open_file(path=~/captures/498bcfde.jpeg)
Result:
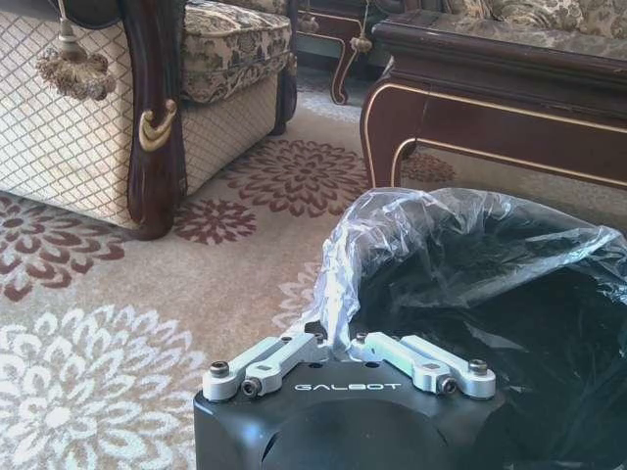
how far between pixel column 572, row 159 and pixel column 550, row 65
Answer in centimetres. 18.9 cm
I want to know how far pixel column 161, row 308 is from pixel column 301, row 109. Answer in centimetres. 138.8 cm
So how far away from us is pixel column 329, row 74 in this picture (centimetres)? 257.5 cm
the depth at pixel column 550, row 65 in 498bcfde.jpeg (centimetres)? 61.9 cm
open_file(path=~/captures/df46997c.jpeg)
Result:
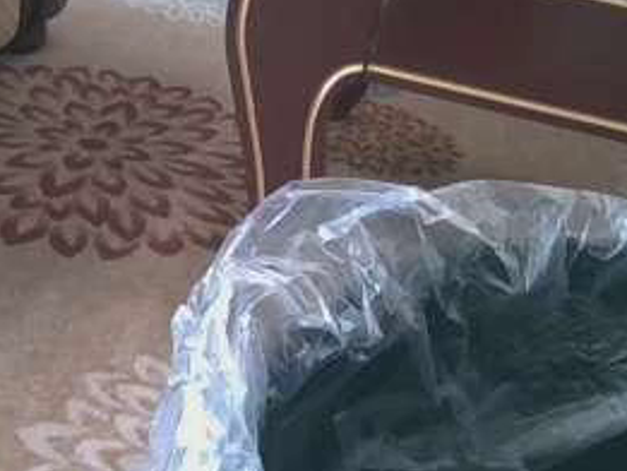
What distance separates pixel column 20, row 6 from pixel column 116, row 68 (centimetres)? 18.9 cm
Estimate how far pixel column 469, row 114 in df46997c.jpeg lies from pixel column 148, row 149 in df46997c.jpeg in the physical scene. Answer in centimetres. 63.3 cm
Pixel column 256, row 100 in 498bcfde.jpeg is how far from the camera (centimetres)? 123.4 cm
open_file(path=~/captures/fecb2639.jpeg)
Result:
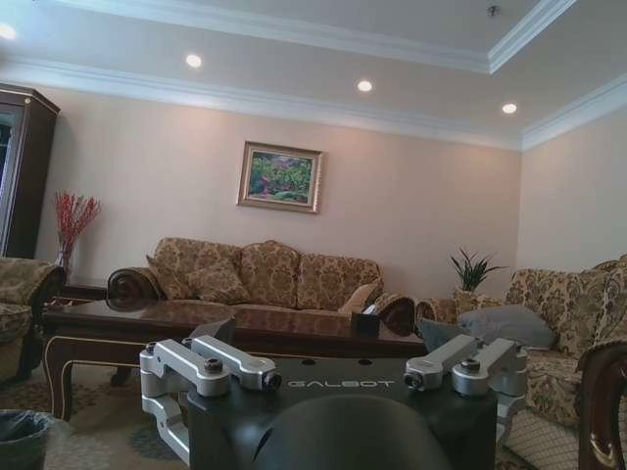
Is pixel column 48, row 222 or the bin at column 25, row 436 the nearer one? the bin at column 25, row 436
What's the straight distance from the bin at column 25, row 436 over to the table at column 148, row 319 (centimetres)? 61.6 cm
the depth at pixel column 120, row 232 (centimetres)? 358.0 cm
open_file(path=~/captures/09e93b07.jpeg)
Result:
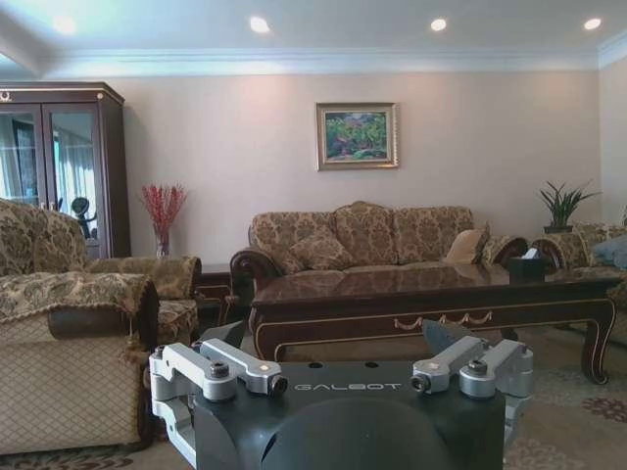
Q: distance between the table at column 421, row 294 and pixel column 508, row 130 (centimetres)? 294.2 cm
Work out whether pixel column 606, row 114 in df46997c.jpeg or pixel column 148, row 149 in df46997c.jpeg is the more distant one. pixel column 148, row 149 in df46997c.jpeg
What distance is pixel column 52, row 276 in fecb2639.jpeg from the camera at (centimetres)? 222.2 cm
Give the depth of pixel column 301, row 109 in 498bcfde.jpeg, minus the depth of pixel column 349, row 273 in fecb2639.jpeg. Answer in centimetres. -158.8 cm
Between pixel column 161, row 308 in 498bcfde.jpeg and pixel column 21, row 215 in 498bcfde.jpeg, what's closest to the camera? pixel column 161, row 308 in 498bcfde.jpeg
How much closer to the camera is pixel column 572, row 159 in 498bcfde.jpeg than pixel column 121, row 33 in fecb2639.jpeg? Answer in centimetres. 231.3 cm
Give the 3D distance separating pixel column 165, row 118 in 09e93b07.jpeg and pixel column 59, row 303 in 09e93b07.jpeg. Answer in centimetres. 275.7 cm
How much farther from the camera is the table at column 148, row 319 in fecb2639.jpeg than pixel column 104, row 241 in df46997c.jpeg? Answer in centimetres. 52.8 cm
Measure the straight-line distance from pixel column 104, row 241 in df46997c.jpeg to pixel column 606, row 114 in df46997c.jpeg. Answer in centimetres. 54.5 cm
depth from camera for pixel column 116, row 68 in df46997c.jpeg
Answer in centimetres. 152.6 cm
